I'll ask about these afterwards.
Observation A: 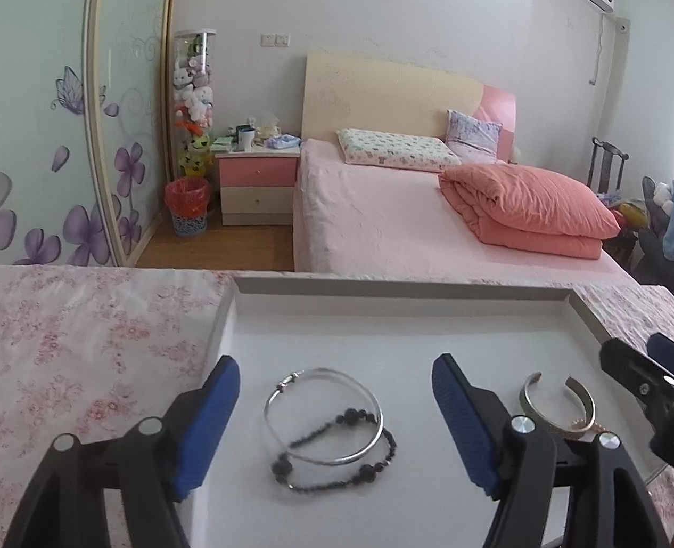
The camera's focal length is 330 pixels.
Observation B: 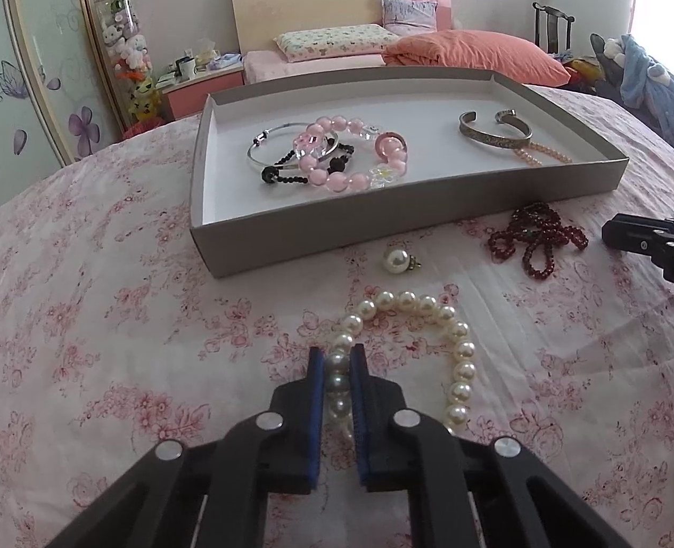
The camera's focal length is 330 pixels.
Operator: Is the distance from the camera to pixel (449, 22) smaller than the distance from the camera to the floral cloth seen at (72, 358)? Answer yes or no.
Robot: no
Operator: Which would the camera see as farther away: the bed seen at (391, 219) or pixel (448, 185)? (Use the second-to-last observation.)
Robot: pixel (448, 185)
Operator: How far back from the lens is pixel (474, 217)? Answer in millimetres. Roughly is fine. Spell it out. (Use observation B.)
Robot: one hundred eighty millimetres
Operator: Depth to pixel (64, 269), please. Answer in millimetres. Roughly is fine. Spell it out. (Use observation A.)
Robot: two hundred seventy millimetres
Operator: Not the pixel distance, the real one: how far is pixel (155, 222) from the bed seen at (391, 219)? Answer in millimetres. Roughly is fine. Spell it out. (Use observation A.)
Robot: one thousand four hundred forty-eight millimetres
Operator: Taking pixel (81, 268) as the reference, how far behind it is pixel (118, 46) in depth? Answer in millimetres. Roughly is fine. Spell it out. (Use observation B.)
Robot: one thousand twenty millimetres
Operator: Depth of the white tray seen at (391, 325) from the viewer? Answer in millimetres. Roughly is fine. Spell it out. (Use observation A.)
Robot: two hundred fifty-five millimetres
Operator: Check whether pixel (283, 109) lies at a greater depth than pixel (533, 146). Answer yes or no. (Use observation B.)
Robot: yes
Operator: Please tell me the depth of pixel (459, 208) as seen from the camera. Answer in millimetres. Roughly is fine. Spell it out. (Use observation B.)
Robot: one hundred sixty-nine millimetres
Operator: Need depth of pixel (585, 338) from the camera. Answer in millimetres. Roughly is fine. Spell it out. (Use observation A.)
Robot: two hundred forty-eight millimetres
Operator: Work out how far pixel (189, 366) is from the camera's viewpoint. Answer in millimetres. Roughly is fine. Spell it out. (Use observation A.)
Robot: two hundred five millimetres
